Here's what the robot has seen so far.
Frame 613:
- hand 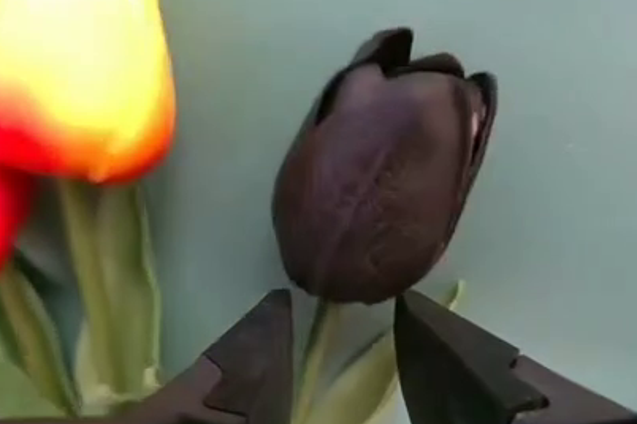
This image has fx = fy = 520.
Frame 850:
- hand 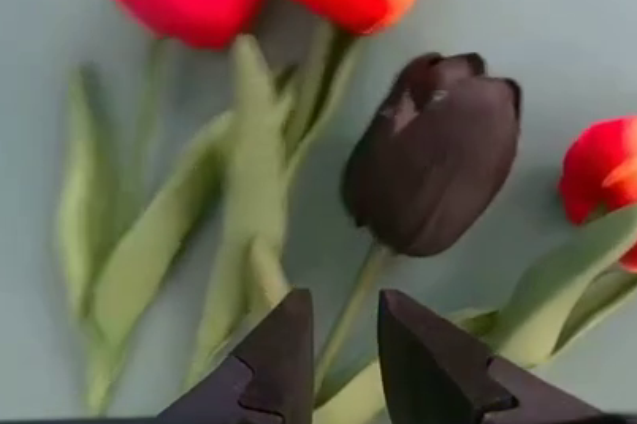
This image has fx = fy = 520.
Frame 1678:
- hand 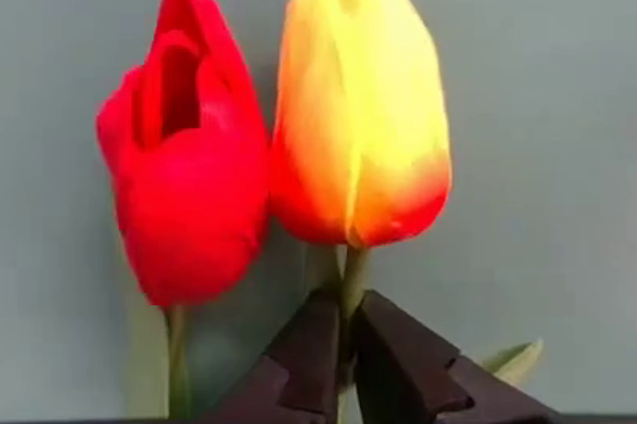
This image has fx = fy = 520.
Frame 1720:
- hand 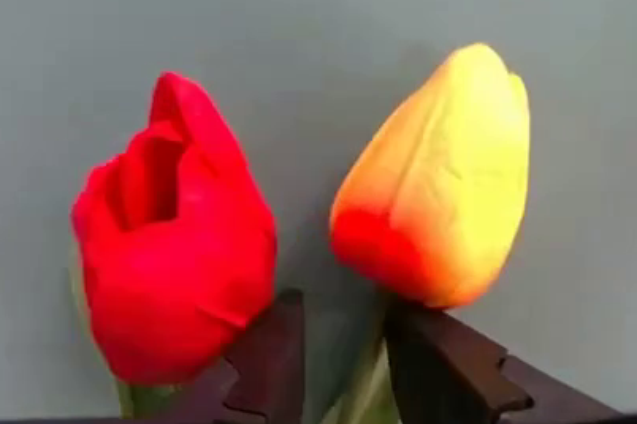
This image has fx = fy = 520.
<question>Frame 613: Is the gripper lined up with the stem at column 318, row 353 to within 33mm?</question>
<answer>yes</answer>
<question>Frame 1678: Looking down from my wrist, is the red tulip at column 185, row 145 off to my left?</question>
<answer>yes</answer>
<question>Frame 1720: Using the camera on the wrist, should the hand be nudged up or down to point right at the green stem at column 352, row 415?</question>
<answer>down</answer>
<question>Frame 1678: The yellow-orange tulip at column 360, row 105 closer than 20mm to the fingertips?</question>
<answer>no</answer>
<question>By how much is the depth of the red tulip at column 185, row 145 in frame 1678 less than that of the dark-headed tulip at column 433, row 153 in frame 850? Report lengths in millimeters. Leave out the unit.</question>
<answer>31</answer>
